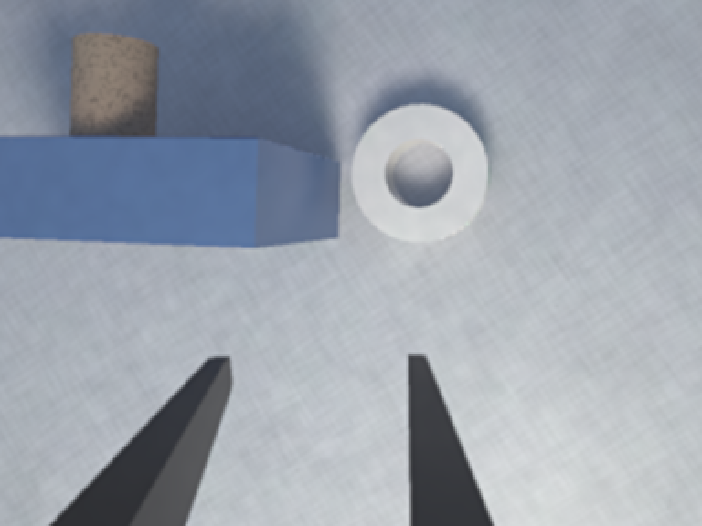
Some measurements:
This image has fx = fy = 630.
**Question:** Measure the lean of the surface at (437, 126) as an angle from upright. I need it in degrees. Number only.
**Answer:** 90

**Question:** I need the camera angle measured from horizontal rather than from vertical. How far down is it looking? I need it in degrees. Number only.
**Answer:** 74

